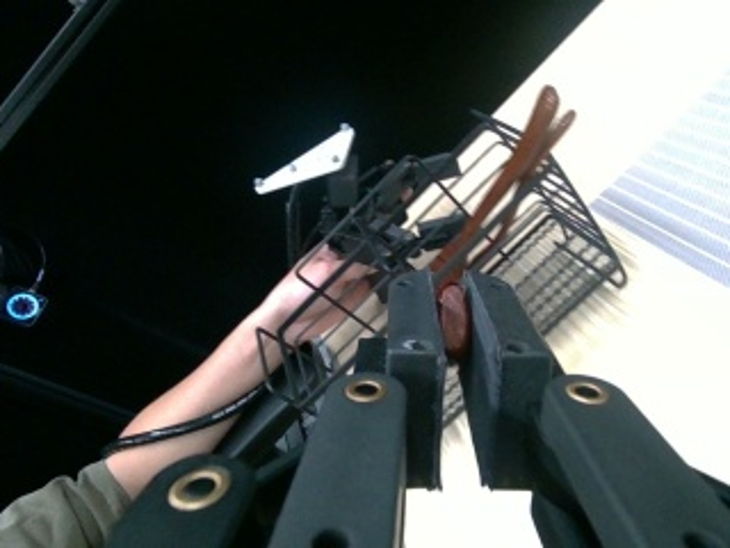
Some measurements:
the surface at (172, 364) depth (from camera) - 134.1 centimetres.
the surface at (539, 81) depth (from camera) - 52.7 centimetres.
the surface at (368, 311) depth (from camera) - 49.6 centimetres.
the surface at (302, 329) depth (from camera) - 45.8 centimetres.
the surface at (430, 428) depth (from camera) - 7.7 centimetres.
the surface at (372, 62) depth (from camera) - 106.5 centimetres.
